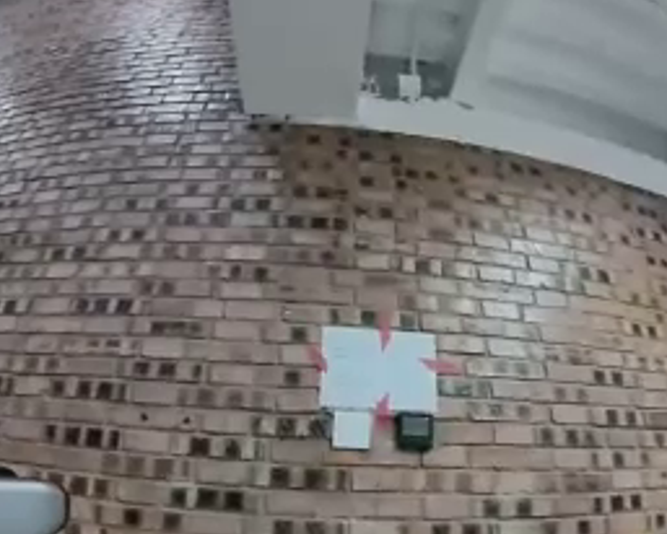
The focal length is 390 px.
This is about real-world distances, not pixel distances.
The distance of point x=637, y=164 from point x=621, y=265 is about 2.1 feet.
Looking through the camera, point x=650, y=392 is about 3.2 feet away.
The Euclidean distance from point x=530, y=84 to point x=40, y=346 measures 6.8 feet.
Looking through the camera, point x=637, y=164 is about 5.0 feet away.
Looking through the camera, point x=40, y=346 is about 3.1 feet away.
The direct distance between point x=294, y=252 and point x=663, y=143 works out to 6.3 feet.
Point x=530, y=84 is farther from the camera than point x=621, y=265 by 1.4 feet.
